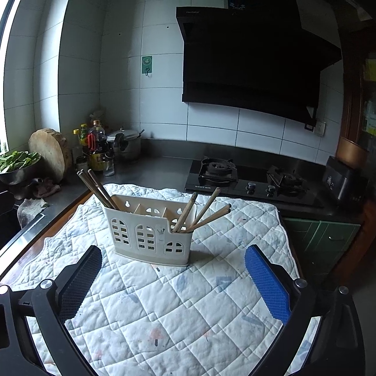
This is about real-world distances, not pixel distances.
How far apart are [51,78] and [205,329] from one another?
1.240 meters

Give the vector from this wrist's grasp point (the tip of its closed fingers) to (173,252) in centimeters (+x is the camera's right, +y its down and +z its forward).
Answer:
(-2.2, 9.9, 24.9)

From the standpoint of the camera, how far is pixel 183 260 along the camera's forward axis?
15.37 inches

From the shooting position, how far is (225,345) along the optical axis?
22.2 cm

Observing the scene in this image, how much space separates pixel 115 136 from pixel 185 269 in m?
0.882

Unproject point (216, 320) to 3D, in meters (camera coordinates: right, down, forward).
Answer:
(0.062, 0.254, 0.272)

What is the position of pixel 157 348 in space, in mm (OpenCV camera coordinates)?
(-45, 274, 209)

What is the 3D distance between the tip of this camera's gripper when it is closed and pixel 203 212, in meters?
0.186

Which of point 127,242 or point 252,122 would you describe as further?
point 252,122

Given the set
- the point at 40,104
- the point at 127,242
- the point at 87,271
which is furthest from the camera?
the point at 40,104

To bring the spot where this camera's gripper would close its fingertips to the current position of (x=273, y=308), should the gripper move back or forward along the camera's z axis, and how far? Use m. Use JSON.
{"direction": "back", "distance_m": 0.059}

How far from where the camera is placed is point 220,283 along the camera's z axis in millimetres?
356

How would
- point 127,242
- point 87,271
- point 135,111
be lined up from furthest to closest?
point 135,111
point 127,242
point 87,271

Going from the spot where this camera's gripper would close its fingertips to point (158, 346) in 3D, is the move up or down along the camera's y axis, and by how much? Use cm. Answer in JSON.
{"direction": "down", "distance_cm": 22.9}

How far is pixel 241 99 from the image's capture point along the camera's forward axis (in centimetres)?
94.6

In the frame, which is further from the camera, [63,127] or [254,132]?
[254,132]

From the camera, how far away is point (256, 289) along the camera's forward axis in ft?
1.114

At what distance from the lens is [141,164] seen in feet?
3.408

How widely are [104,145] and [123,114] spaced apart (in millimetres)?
390

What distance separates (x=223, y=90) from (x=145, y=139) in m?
0.610

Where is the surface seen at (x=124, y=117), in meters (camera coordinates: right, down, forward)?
(-0.442, -0.512, 1.140)

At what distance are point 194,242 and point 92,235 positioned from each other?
299 mm

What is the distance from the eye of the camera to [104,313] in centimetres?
25.3

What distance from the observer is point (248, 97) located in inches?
36.66

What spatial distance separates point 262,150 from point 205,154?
39.5 cm

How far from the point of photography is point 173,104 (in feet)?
3.530

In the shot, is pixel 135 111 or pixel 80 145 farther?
pixel 135 111
